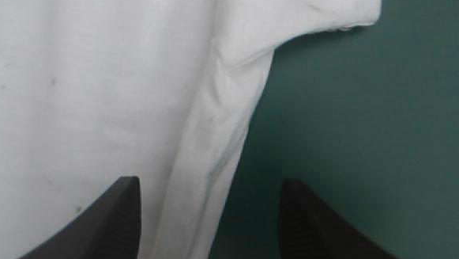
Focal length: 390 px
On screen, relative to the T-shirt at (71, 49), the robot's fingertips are lower.
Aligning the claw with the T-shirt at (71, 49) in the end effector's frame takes 6 centimetres left and 3 centimetres up.
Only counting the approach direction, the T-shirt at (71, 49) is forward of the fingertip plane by 8 centimetres.
